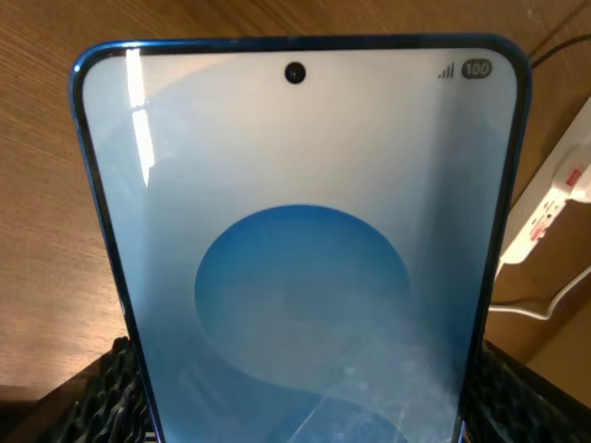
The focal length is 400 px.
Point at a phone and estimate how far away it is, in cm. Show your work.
Pixel: (302, 159)
Edge pixels: (105, 238), (500, 238)
Span in the image = 500 - 105 = 395 px
Real span: about 7.4 cm
Distance from the camera = focal length * real span / span in the image = 400 * 7.4 / 395 = 7.5 cm
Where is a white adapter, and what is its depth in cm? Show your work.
Pixel: (575, 172)
Edge pixels: (541, 168), (589, 202)
Span in the image = sqrt((589 - 541)^2 + (202 - 168)^2) = 59 px
Real span: about 6.0 cm
Distance from the camera = focal length * real span / span in the image = 400 * 6.0 / 59 = 40.7 cm
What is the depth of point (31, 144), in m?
0.220
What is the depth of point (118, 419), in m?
0.080
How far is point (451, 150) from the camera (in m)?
0.068
